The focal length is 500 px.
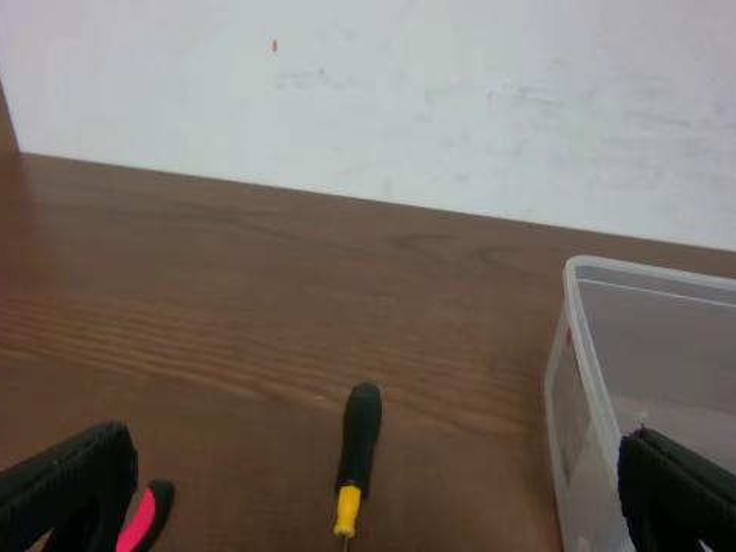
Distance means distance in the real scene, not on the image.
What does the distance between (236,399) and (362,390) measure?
83 millimetres

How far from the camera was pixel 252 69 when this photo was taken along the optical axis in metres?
0.564

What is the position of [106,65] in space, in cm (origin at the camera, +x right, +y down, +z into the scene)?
(-30.9, -24.9, 59.1)

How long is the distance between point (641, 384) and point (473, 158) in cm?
31.6

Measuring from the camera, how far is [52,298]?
1.328ft

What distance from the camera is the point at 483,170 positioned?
576 millimetres

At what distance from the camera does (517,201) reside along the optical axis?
1.933 ft

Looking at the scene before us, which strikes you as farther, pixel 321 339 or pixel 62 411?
pixel 321 339

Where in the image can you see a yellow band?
(348, 508)

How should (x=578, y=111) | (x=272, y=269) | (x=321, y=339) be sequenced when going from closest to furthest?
(x=321, y=339), (x=272, y=269), (x=578, y=111)

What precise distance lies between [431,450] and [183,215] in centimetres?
38.4

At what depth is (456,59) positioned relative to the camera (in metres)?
0.518

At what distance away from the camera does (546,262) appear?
1.702 feet

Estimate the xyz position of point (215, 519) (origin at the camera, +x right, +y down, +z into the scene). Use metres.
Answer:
(-0.078, 0.125, 0.257)

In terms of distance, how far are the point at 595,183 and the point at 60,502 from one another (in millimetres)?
594

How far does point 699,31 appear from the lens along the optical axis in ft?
1.541

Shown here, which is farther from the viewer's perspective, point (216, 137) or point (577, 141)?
point (216, 137)

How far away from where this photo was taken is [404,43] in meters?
0.519
